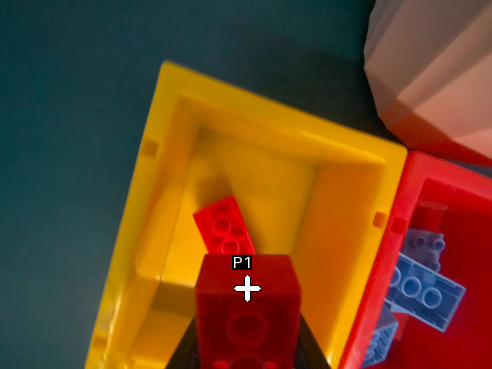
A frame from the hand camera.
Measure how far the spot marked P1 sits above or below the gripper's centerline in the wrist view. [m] up 0.035
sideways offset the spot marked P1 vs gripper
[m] right 0.002
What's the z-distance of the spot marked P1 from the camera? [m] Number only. 0.063
